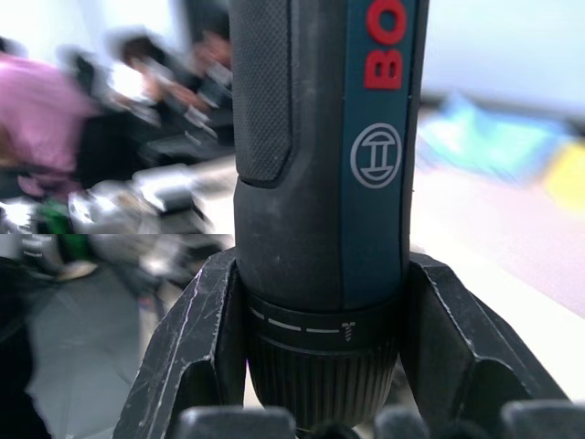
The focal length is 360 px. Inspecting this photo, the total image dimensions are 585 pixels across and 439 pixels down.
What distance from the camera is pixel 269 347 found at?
0.247ft

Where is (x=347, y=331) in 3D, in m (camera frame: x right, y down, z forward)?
(0.010, 0.022, 0.071)

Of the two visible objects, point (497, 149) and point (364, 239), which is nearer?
point (364, 239)

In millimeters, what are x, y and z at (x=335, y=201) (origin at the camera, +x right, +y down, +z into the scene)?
(7, -3, 62)

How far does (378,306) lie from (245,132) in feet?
0.140

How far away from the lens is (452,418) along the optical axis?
6.1 cm

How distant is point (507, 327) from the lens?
0.062m

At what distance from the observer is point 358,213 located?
0.064 meters

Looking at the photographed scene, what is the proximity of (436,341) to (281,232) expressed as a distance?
0.035 m

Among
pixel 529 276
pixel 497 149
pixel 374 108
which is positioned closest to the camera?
pixel 374 108

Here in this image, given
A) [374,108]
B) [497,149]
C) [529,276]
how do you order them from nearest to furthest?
1. [374,108]
2. [529,276]
3. [497,149]

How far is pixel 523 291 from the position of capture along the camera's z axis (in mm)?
345

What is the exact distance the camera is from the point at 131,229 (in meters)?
0.317

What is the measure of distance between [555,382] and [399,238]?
0.033 metres

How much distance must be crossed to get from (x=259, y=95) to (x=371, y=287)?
0.041 meters

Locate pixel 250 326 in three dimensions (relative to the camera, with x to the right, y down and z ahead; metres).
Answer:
(-0.009, 0.023, 0.077)

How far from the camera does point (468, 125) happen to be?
674 millimetres

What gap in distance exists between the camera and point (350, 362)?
7.3cm

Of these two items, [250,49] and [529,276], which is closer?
[250,49]

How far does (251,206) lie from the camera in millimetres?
68

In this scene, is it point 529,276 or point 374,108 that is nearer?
point 374,108

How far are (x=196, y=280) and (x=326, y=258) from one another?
28 millimetres
